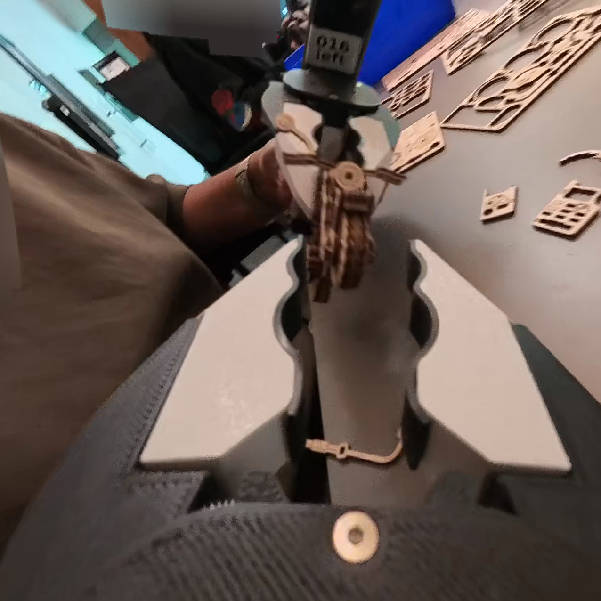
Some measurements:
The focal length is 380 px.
How far into the scene is the point at column 446, row 373, counting from the camera?

about 7.6cm

How far into the scene is the point at column 153, row 299, counting from the camera?

about 27.2cm

How far into the scene is the point at column 132, row 568, counting from the camera?

about 5.3cm

How far into the scene is the point at column 154, row 246, counting from the camera?

about 31.0cm

How far into the scene is the point at column 316, row 357, counting from the camera?

about 29.3cm

How far into the scene is the point at column 204, row 432, counting from the camera?

about 7.2cm

How far away from the viewer does the point at column 590, row 29 sit?

about 27.7cm

How far do you reckon the point at column 446, row 373 is from the point at column 316, row 357?

about 22.0cm

